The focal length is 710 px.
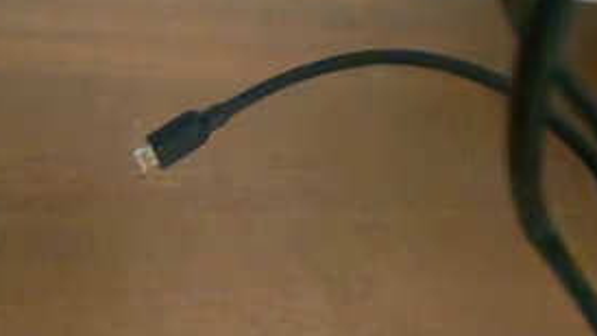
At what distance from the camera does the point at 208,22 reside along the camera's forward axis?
0.637 meters

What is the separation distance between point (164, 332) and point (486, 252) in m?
0.306

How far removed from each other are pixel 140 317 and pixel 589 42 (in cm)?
67.2

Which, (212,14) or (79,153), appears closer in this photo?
(79,153)

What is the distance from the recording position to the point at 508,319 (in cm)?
61.5

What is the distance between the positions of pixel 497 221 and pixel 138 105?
1.105 ft

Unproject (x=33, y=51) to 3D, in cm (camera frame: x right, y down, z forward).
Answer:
(-21.0, -9.3, 53.4)

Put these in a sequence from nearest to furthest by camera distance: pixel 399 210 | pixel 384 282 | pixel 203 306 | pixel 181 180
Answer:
pixel 203 306, pixel 181 180, pixel 384 282, pixel 399 210

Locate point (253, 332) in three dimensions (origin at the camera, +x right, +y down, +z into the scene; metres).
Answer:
(-0.033, 0.115, 0.500)

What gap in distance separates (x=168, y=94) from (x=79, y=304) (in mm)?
199

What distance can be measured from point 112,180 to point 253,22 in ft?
0.764

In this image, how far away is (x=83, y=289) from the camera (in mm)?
455

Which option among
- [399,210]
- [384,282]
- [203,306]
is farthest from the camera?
[399,210]

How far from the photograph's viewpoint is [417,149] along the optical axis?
67.3 centimetres

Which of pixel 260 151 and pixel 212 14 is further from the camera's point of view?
pixel 212 14

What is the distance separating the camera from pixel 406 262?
0.597 metres

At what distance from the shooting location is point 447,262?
0.618 metres

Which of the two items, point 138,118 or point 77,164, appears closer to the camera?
point 77,164

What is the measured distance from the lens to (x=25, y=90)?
511mm

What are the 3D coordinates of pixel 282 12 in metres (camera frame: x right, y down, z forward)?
(-0.018, -0.150, 0.689)

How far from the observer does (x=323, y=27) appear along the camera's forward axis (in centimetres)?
70.4

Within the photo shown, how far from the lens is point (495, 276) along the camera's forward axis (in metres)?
0.636

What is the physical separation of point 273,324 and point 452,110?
0.318m
